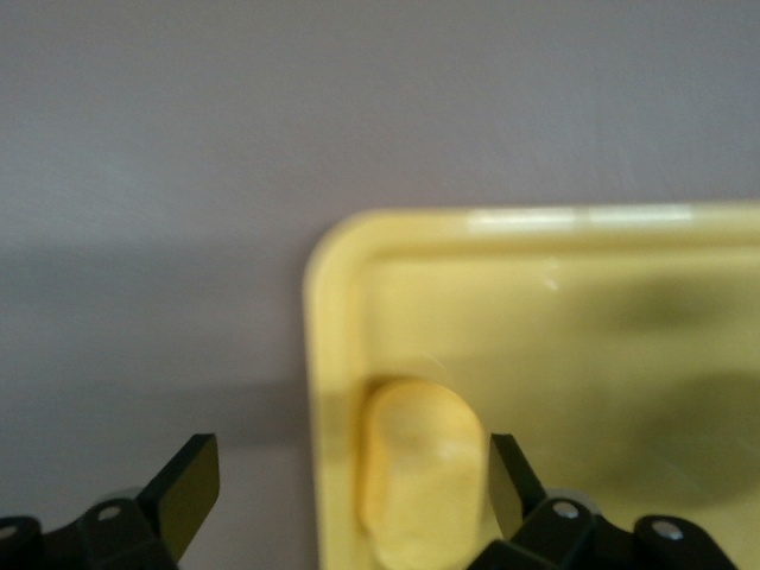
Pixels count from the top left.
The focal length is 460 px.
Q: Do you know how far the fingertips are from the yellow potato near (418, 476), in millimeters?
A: Around 65 mm, I'd say.
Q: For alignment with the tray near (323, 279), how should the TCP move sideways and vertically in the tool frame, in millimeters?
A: Needs 18 mm to the left and 62 mm up to point at the tray near (323, 279).
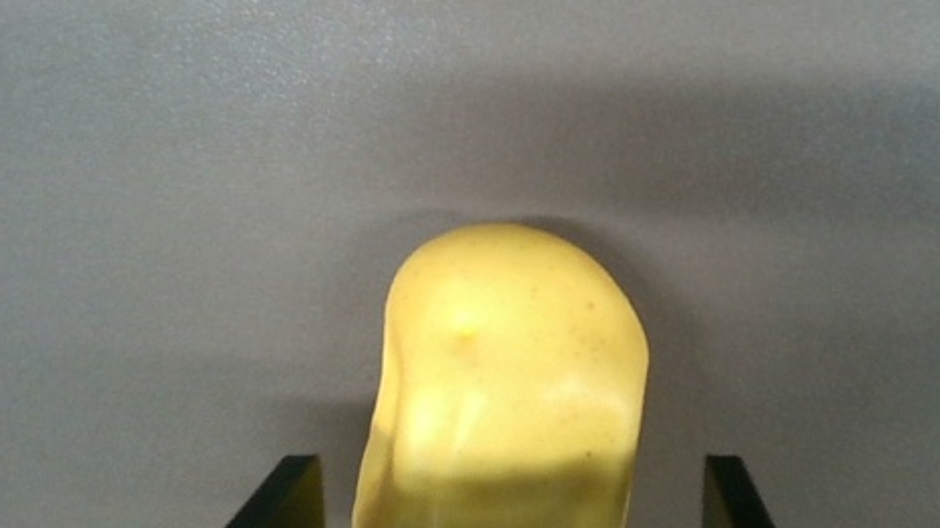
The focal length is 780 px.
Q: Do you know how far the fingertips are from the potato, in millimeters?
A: Around 33 mm, I'd say.
